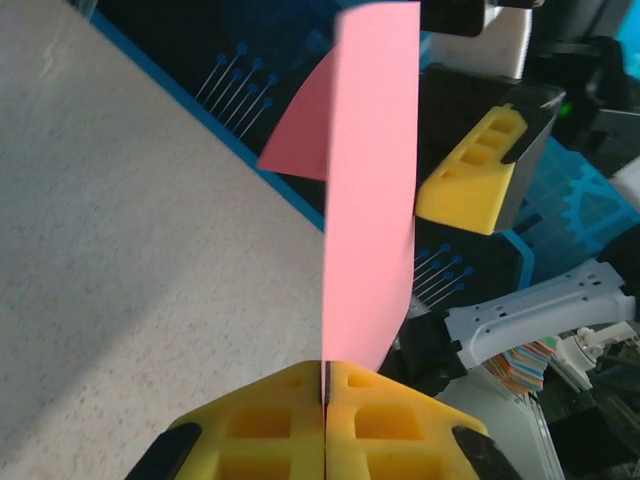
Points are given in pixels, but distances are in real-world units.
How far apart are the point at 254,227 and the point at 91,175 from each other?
23.7cm

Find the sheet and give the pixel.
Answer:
(368, 200)

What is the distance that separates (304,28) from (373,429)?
28.04 inches

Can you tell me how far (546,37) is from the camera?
231mm

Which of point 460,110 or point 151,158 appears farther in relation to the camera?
point 151,158

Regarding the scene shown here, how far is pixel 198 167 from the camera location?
1.997 ft

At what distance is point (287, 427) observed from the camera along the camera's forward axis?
7.1 cm

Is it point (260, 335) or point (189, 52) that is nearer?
point (260, 335)

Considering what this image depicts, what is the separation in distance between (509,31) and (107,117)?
523 millimetres

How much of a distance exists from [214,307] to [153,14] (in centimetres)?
57.6

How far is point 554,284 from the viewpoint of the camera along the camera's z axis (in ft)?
1.493

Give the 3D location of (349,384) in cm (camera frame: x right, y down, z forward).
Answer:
(0.6, 3.0, 7.9)

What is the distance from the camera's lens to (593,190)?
0.678 metres

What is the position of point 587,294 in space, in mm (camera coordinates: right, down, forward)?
(297, 61, 427)

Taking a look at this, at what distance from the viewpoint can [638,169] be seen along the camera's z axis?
0.977ft

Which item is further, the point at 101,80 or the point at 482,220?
the point at 101,80

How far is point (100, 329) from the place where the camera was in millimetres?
353

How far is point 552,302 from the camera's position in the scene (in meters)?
0.442
